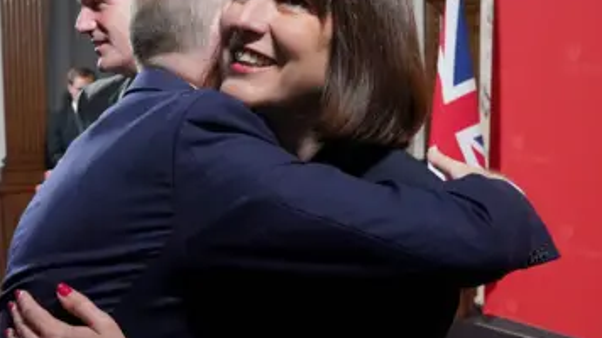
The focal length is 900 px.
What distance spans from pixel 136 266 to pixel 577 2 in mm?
3498

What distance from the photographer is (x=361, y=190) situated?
932 mm

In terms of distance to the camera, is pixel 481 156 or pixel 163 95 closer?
pixel 163 95

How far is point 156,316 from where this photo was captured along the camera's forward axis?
3.26 ft

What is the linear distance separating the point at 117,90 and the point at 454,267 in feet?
6.78

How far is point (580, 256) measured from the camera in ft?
13.4

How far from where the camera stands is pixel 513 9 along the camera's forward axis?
14.4ft

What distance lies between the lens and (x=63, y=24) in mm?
6298

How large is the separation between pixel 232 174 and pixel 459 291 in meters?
0.33

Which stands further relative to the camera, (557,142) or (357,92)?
(557,142)

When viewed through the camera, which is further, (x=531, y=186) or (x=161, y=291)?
(x=531, y=186)

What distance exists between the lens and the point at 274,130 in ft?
3.81

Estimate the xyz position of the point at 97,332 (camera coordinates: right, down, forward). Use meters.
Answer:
(-0.22, 0.18, 0.97)

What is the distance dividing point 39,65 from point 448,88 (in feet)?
10.1

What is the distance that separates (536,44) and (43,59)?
338 cm

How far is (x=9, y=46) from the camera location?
5941mm

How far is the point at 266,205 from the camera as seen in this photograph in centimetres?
91

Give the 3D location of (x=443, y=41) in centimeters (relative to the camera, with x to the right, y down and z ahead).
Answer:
(67, -60, 431)

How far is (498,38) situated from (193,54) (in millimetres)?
3521

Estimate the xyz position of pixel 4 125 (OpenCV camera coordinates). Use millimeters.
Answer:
(-2013, -293, 6017)

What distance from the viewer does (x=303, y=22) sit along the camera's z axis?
1.06m
